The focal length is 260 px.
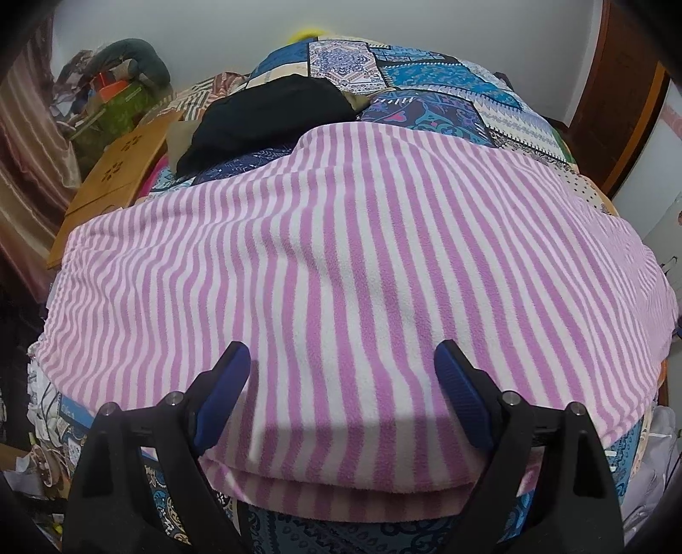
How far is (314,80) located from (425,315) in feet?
1.39

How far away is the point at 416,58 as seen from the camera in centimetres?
48.9

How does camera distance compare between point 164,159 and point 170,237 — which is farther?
point 164,159

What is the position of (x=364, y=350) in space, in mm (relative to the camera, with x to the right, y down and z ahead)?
(11, 35, 118)

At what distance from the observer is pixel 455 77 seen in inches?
15.68

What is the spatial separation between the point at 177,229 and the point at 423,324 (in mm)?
206

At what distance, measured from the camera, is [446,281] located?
0.425 feet

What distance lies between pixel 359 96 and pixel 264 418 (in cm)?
40.1

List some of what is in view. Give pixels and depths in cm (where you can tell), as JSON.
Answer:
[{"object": "patchwork quilt", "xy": [426, 81]}, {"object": "pants", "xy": [332, 256], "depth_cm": 14.2}, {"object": "black garment", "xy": [273, 115], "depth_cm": 30.1}, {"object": "green box", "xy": [123, 107]}]

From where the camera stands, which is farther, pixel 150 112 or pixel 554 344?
pixel 150 112

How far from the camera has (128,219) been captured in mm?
199

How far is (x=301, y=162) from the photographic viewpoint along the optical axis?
0.21 metres

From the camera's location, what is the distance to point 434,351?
0.12m

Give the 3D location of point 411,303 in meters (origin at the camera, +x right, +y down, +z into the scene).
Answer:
(0.035, 0.014, 0.125)

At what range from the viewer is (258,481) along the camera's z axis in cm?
9.4

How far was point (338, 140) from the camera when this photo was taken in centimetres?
21.8

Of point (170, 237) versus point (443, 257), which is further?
point (170, 237)

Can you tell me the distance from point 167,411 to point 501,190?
9.38 inches
